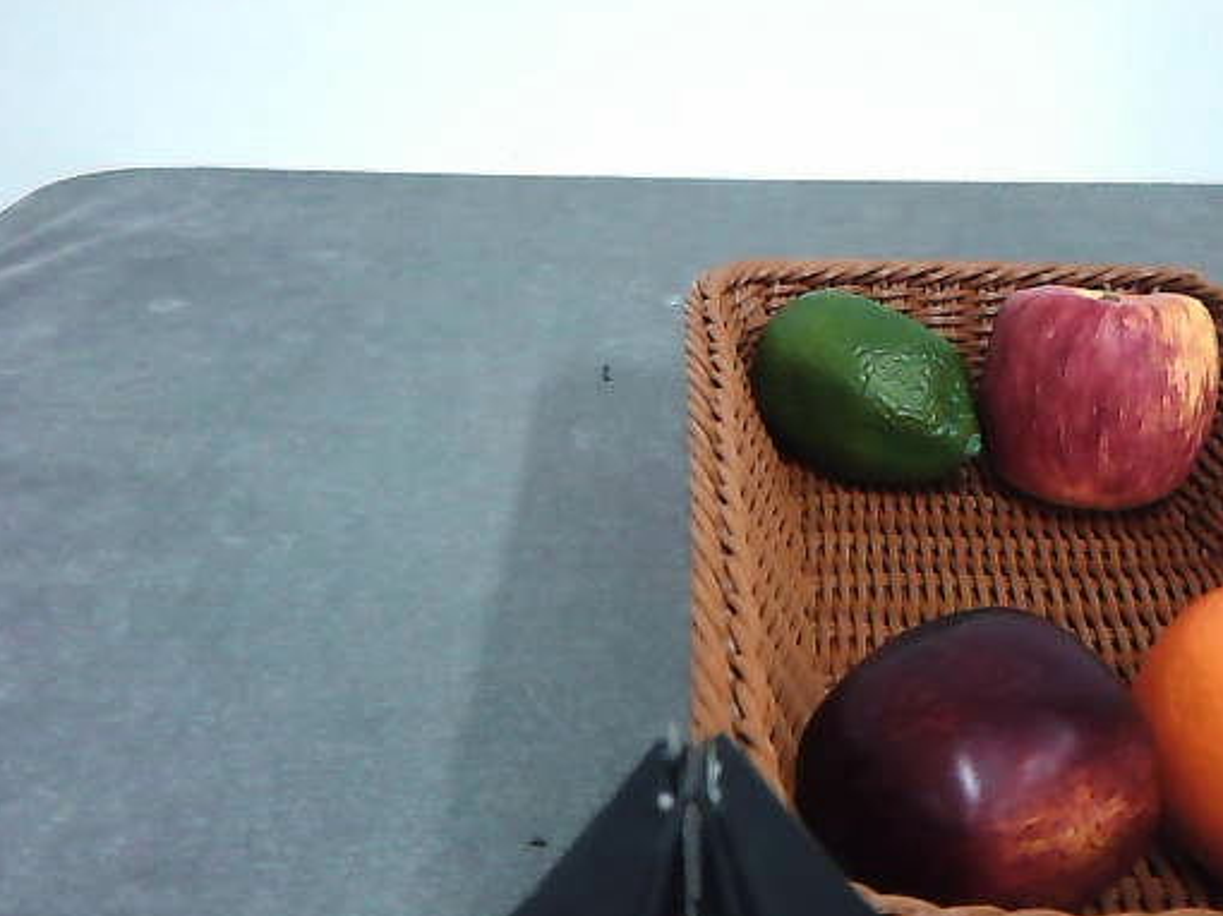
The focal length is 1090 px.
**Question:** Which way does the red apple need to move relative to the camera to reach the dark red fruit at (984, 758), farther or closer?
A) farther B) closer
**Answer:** B

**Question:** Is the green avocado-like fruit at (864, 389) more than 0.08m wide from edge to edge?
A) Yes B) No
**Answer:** B

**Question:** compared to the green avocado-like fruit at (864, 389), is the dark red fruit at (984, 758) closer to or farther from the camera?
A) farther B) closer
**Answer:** B

